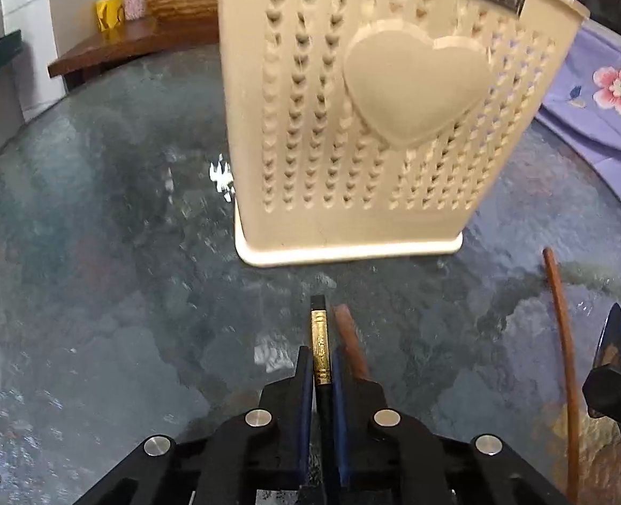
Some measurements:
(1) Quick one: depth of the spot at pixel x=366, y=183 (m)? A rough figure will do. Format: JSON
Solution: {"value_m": 0.14}
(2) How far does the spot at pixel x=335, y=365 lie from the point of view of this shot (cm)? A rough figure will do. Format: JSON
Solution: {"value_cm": 10}
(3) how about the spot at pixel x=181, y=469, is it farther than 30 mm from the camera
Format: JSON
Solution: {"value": true}
